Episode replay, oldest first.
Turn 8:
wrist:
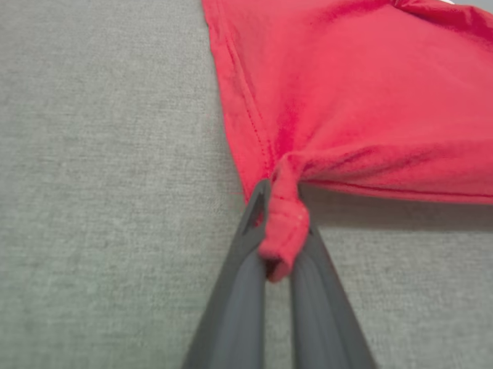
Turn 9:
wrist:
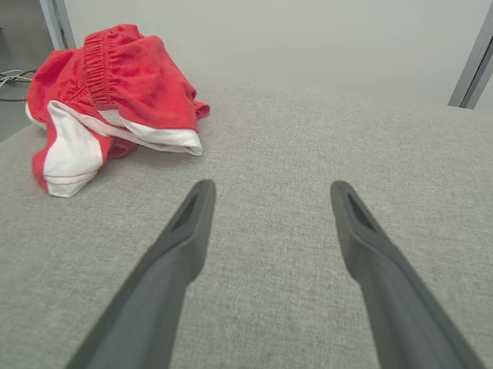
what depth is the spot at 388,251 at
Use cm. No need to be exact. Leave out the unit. 7
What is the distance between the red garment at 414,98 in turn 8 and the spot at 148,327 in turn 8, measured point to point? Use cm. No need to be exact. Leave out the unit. 19
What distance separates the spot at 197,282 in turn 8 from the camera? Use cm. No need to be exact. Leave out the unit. 12
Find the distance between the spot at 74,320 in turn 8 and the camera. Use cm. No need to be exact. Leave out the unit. 11
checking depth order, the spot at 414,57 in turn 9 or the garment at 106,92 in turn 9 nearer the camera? garment at 106,92 in turn 9
